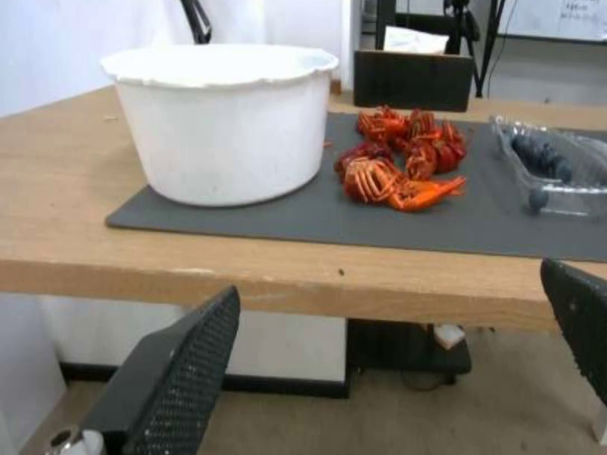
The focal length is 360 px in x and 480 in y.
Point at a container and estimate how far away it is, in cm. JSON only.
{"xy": [227, 118], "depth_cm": 30.9}
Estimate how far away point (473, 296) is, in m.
0.27
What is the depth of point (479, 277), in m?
0.29
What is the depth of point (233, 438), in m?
1.09
